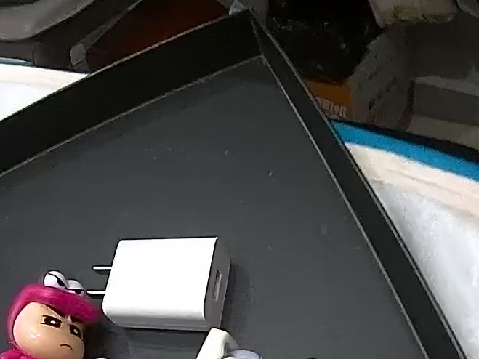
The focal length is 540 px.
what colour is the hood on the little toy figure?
bright pink
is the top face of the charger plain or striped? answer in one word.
plain
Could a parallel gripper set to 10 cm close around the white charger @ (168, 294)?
yes
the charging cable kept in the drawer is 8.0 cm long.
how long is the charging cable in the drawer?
8.0 cm
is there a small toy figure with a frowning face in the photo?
yes, there's one near the bottom left corner.
